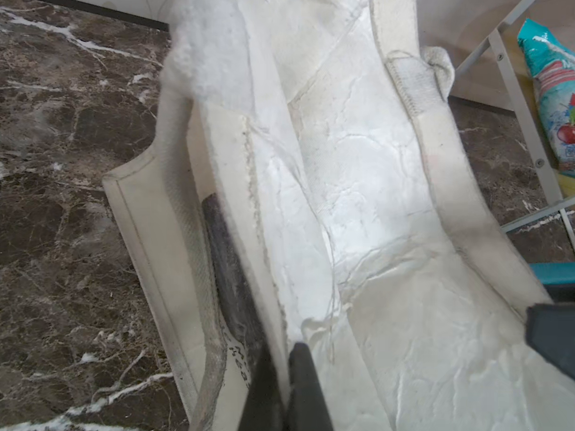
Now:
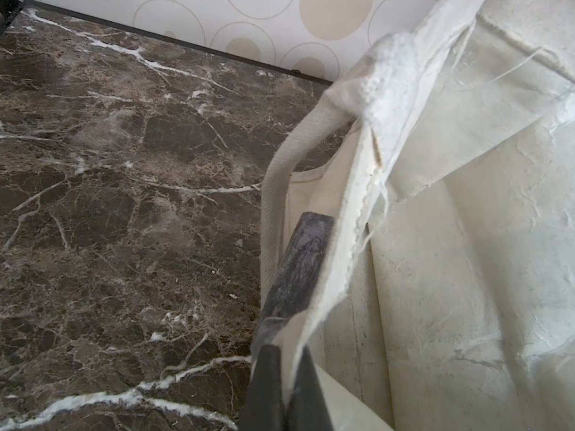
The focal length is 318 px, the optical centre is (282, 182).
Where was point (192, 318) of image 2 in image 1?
[128, 334]
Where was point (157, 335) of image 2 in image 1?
[88, 357]
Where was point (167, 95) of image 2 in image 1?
[103, 82]
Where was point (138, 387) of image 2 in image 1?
[67, 413]
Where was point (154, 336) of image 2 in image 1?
[85, 357]
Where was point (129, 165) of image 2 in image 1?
[57, 167]
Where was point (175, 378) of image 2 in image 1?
[108, 400]
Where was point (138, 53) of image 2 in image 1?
[69, 31]
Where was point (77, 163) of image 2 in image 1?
out of view
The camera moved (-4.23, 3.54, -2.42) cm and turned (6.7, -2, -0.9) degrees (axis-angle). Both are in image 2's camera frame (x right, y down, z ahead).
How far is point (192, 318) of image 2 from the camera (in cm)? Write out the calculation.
In image 1: (128, 334)
Lens distortion: small, but non-square pixels can throw off triangulation
Depth by eye ≈ 27.3 cm
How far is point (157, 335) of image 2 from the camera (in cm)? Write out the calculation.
In image 1: (88, 357)
Lens distortion: small, but non-square pixels can throw off triangulation
Depth by eye ≈ 25.9 cm
